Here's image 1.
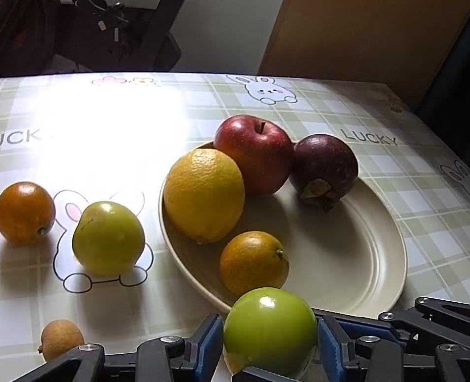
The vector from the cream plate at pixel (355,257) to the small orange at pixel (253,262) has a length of 11 cm.
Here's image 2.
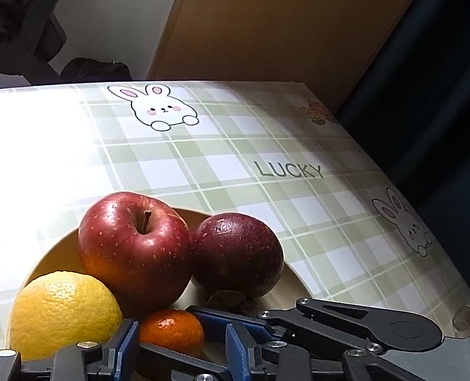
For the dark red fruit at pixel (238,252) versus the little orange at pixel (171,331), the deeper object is the dark red fruit.
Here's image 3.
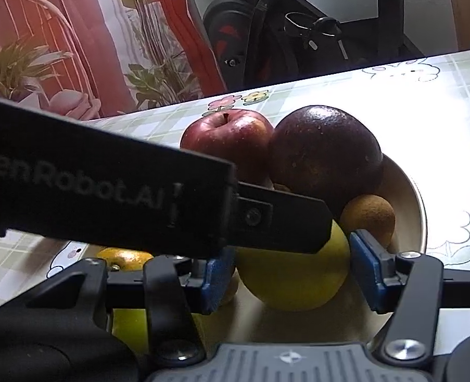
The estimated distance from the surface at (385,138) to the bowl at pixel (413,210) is 11 cm.
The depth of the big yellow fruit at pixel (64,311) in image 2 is 14 cm.
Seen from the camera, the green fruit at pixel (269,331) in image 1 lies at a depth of 13 cm.
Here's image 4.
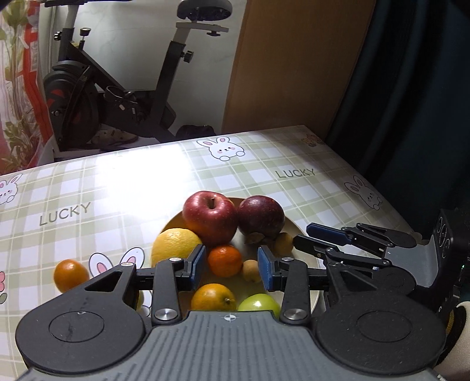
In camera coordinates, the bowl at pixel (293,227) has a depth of 28 cm.
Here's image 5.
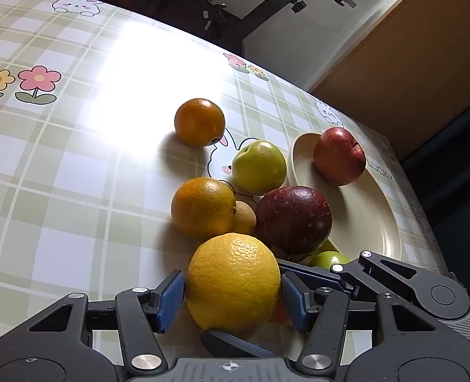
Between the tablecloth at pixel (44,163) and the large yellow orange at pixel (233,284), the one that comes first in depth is the large yellow orange.
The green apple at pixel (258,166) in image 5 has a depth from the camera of 23 cm.
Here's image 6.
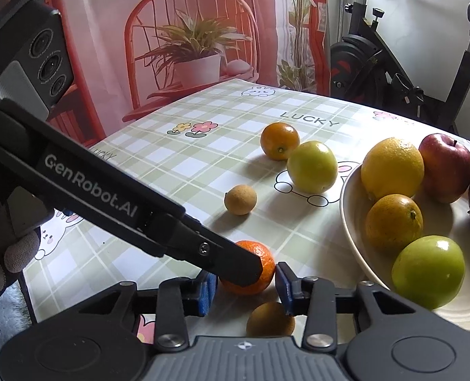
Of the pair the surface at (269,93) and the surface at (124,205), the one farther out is the surface at (269,93).
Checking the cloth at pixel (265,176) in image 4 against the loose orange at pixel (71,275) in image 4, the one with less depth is the loose orange.
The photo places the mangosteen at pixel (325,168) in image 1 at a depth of 28 cm.
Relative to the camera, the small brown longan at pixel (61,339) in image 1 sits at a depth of 16 cm.
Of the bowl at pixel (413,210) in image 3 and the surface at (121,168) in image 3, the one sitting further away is the bowl at pixel (413,210) in image 3.
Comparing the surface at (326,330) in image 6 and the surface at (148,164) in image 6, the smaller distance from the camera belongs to the surface at (326,330) in image 6.
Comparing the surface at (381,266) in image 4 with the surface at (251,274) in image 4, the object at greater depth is the surface at (251,274) in image 4.
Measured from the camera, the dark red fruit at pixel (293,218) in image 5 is 19 cm away.
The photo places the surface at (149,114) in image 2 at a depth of 35 cm.
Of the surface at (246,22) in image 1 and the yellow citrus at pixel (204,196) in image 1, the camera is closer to the yellow citrus at pixel (204,196) in image 1.
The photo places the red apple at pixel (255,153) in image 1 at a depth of 26 cm.
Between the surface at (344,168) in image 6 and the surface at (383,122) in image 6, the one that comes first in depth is the surface at (344,168) in image 6.
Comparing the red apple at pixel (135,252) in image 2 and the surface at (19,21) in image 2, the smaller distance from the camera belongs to the red apple at pixel (135,252) in image 2.
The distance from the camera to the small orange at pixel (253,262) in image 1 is 21 cm.
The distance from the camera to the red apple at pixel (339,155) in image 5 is 30 cm.
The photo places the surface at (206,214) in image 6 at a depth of 22 cm.
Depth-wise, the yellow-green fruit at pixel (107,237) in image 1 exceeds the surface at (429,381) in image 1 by 12 cm.
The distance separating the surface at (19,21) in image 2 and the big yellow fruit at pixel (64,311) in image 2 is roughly 87 cm.
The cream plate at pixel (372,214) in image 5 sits 36 cm from the camera.
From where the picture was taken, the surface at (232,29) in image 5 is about 91 cm away.
